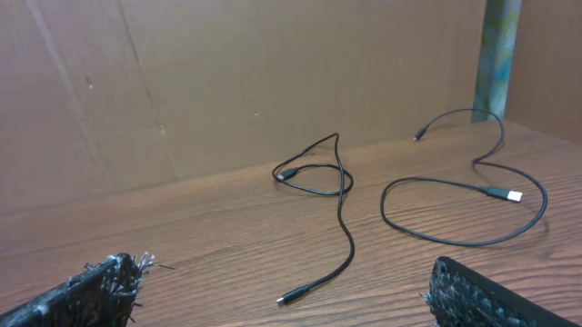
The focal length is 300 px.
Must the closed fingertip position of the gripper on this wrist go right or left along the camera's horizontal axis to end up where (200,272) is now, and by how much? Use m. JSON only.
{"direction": "left", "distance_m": 0.110}

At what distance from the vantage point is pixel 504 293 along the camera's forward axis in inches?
2.66

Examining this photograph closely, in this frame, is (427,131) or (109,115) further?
(427,131)

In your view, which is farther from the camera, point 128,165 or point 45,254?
point 128,165

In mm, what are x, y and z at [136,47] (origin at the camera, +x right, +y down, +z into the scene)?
(-274, -207, 530)

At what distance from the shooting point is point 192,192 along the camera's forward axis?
574 millimetres

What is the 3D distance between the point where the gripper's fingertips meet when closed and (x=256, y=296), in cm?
25.5

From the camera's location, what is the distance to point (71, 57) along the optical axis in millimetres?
524

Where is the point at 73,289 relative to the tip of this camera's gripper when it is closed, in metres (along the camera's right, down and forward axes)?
(-0.050, -0.005, -0.026)

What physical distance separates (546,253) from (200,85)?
0.568 m

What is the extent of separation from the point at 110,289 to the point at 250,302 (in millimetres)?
262

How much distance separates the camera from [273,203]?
0.487 metres

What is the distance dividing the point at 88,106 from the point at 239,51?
12.14 inches

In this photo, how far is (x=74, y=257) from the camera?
43.9 centimetres

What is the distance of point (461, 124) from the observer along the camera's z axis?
2.143 feet

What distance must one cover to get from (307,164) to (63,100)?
481 millimetres

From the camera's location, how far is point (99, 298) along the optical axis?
77 millimetres

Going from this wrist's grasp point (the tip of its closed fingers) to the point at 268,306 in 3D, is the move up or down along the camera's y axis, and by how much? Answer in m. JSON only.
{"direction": "down", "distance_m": 0.117}

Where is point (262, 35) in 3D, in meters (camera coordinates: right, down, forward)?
(-0.048, -0.233, 0.543)

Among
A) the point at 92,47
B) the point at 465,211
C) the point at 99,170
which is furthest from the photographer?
the point at 99,170

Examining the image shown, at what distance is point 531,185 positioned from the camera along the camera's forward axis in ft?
1.379

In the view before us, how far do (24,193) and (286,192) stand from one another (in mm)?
557

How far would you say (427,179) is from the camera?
18.81 inches

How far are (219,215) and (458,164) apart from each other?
1.360 feet

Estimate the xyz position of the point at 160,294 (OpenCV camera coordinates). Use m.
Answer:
(-0.151, 0.157, 0.346)

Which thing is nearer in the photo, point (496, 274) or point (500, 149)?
point (496, 274)

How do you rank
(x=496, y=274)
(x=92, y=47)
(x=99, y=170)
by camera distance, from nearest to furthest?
1. (x=496, y=274)
2. (x=92, y=47)
3. (x=99, y=170)
